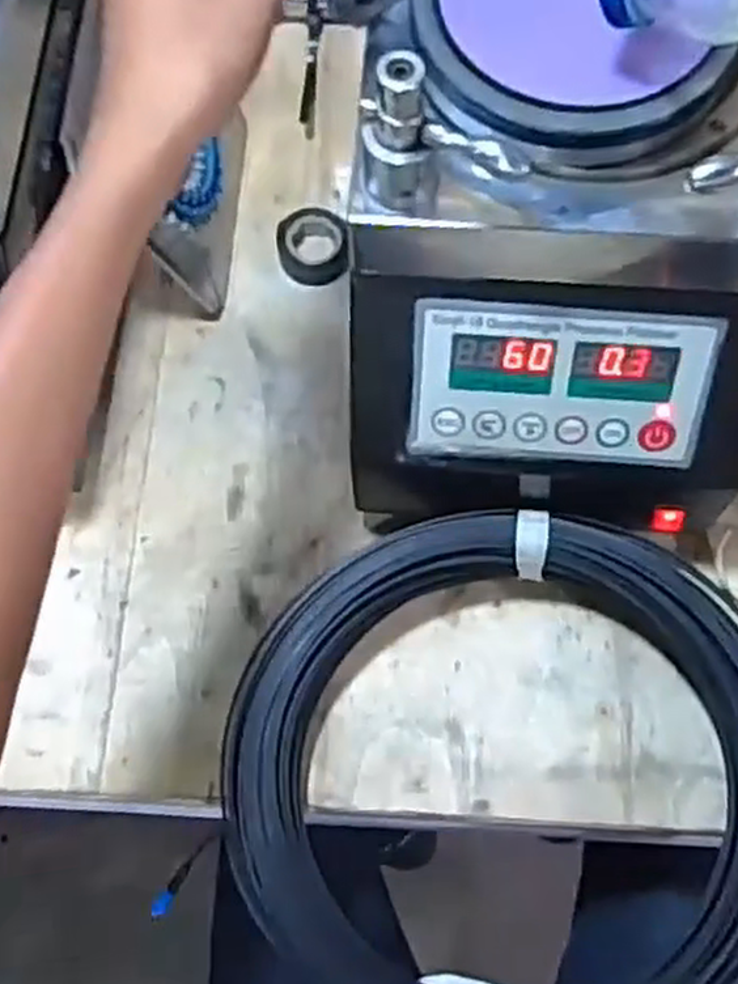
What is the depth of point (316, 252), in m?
0.70
